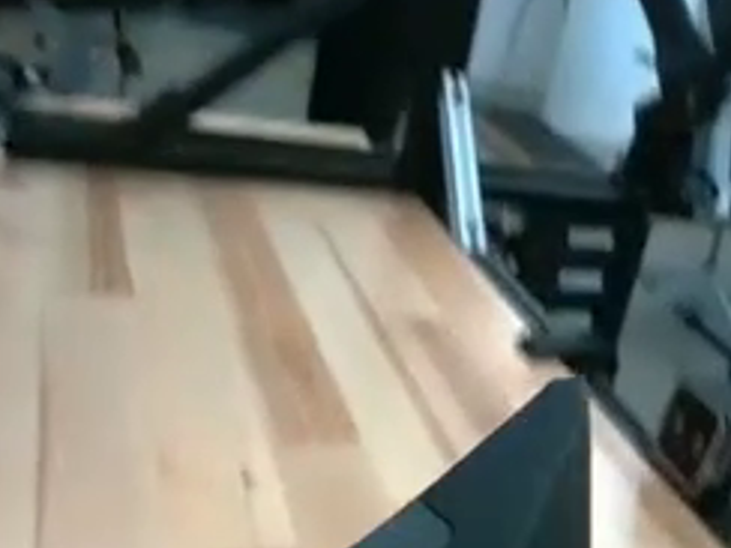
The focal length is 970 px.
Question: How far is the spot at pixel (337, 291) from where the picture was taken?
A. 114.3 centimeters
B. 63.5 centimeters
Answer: B.

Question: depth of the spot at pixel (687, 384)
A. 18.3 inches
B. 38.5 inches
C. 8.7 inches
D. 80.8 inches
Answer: A.

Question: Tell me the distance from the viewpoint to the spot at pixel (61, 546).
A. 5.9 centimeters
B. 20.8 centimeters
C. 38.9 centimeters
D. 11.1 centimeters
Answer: C.

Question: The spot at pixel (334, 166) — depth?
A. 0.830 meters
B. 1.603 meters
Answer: A.

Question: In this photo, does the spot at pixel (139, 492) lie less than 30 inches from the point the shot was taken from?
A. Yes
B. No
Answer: A.

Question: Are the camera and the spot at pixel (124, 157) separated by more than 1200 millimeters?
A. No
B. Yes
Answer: A.

